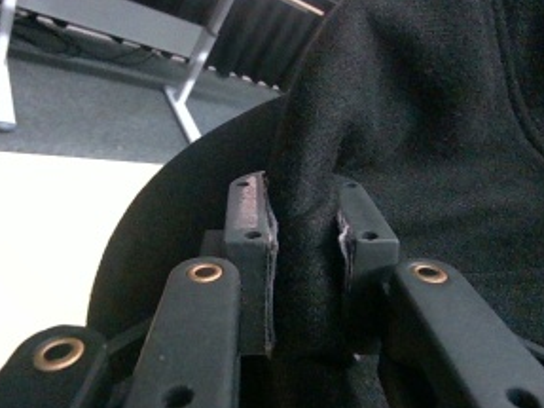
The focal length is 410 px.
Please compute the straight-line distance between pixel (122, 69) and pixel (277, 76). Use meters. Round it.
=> 1.02 m
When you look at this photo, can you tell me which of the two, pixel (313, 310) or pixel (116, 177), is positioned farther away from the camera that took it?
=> pixel (116, 177)
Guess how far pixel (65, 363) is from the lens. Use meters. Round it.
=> 0.06 m
